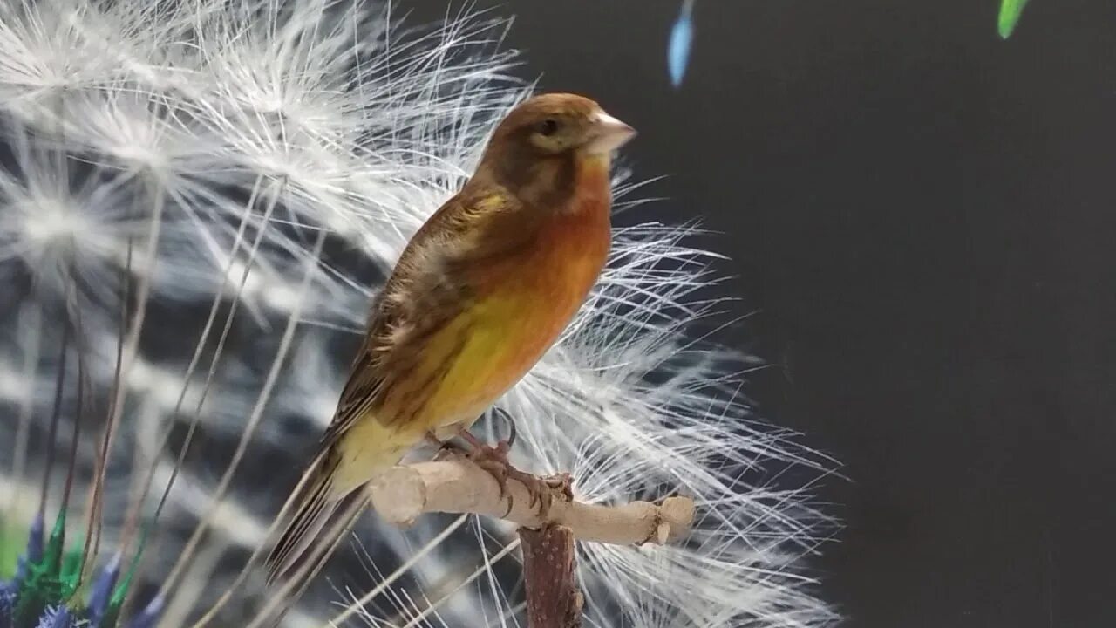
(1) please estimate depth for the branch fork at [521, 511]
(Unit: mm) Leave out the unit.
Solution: 348
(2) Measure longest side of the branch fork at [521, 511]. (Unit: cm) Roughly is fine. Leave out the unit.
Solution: 7
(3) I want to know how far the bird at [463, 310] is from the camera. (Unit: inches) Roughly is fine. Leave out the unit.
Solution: 13
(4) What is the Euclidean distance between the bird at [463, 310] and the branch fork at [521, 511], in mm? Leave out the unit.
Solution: 48
